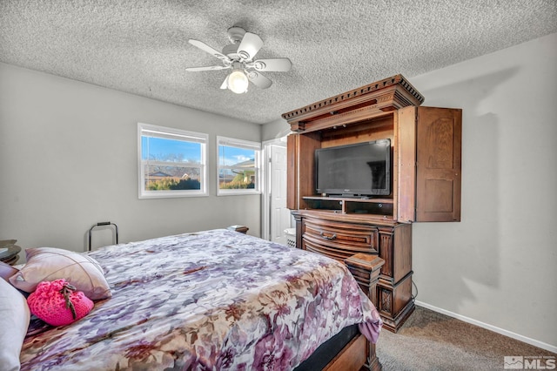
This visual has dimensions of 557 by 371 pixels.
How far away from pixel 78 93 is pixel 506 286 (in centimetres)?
485

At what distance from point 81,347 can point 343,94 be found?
2.55 meters

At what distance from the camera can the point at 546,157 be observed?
6.19ft

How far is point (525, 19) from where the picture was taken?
1698 millimetres

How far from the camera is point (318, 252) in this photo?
268 centimetres

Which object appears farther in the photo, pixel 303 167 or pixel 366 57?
pixel 303 167

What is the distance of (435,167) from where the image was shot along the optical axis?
2096mm

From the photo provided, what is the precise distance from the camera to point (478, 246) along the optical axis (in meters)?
2.20

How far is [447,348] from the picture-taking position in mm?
1872

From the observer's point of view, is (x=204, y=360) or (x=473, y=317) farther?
(x=473, y=317)

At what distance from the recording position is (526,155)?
197cm

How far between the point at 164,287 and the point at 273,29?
6.41 feet

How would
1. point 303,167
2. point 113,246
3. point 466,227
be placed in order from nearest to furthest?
point 113,246 < point 466,227 < point 303,167

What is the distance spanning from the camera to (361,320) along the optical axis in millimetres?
1445

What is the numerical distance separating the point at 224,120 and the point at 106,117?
5.56ft

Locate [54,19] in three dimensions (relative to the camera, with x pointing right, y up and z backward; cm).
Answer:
(-168, 124, -171)

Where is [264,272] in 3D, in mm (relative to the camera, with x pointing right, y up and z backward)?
(-85, -514, -1354)

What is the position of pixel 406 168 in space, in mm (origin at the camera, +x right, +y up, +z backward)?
(1182, 156, -2102)

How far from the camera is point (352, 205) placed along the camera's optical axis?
9.34 feet

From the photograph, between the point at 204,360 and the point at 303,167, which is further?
the point at 303,167

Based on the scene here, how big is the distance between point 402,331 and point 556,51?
268 centimetres

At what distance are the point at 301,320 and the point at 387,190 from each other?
1722mm

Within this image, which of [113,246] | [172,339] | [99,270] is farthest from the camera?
[113,246]
